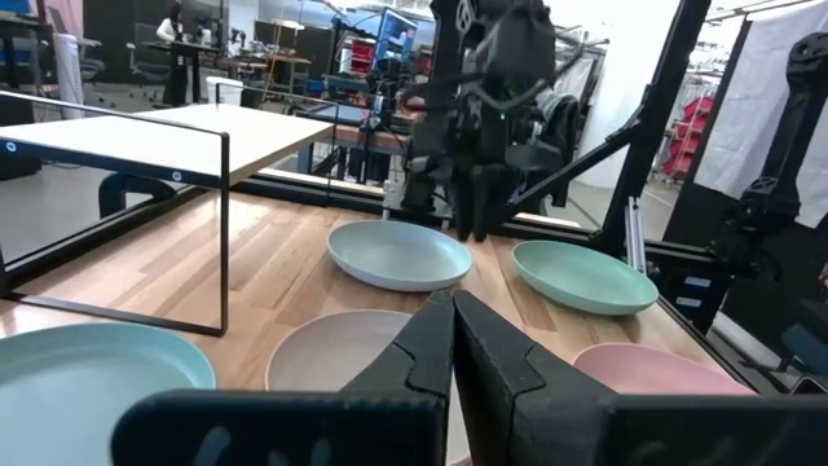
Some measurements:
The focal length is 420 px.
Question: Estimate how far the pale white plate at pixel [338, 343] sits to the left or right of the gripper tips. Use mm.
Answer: left: 85 mm

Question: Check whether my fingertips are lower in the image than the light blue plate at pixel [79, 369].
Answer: no

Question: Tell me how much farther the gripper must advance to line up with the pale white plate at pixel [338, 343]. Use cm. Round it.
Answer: 24 cm

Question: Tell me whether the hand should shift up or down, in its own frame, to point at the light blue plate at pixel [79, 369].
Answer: down

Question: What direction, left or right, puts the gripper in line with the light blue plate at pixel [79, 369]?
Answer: left

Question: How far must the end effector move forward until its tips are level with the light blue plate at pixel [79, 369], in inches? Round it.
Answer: 6 in

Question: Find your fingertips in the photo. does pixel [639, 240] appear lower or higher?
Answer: higher

